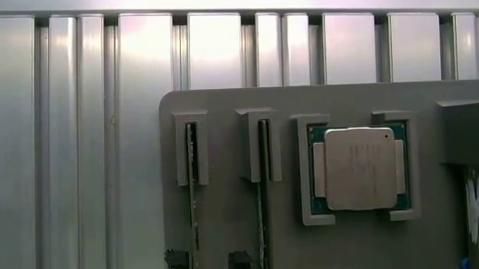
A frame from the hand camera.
Compared to the grey parts holder near x=388, y=264, is the square silver processor chip near x=359, y=153 down or up on screen? up
Would the gripper, opening to 4 in, be too small for the square silver processor chip near x=359, y=153? Reply YES or NO. NO
